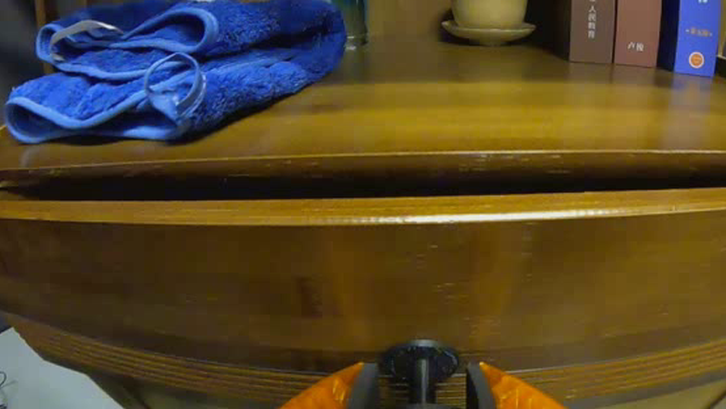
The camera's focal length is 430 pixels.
what is distance of the spot at pixel x=705, y=320 to the camera
In cm, please. No need to be exact.
12 centimetres
I'm trying to figure out if the spot at pixel x=333, y=113 or the spot at pixel x=266, y=222 is closer to the camera. Which?
the spot at pixel x=266, y=222
what depth is the drawer knob at x=420, y=359 at
In cm, please. No need to be exact.
13 centimetres
Please tell me the depth of the spot at pixel x=233, y=79 as seen from the camera. In cm, please. No need to be exact.
18 centimetres
